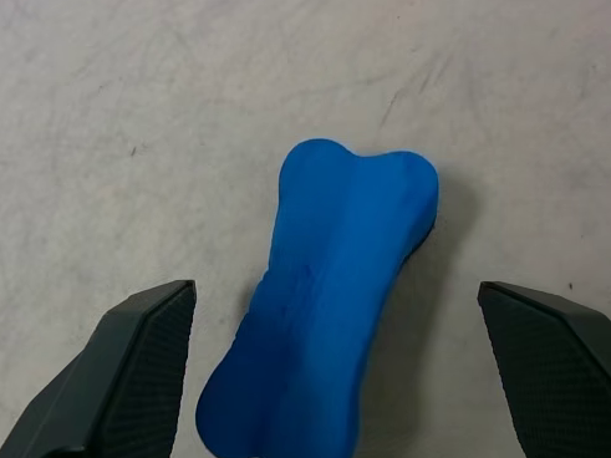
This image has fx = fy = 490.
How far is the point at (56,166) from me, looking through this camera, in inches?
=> 5.9 inches
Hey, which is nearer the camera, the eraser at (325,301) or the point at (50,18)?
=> the eraser at (325,301)
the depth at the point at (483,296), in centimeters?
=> 9.4 centimeters
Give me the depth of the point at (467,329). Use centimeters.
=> 11.0 centimeters
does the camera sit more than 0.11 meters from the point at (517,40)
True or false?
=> true
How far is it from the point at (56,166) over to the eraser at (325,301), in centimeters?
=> 10.2 centimeters
